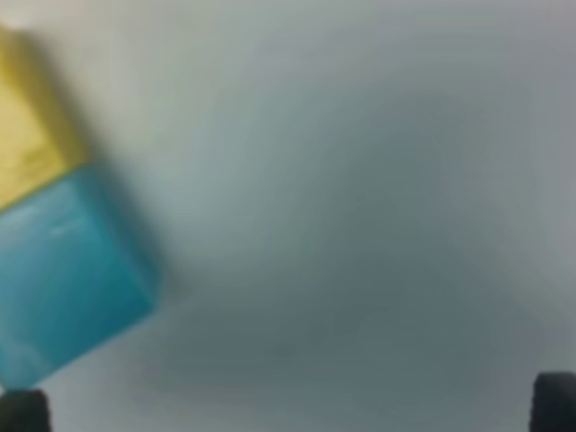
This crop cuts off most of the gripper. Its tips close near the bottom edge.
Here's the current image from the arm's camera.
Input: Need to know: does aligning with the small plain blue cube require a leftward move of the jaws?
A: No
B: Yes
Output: B
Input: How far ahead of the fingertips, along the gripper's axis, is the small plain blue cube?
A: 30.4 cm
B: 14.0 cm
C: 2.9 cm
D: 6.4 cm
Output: D
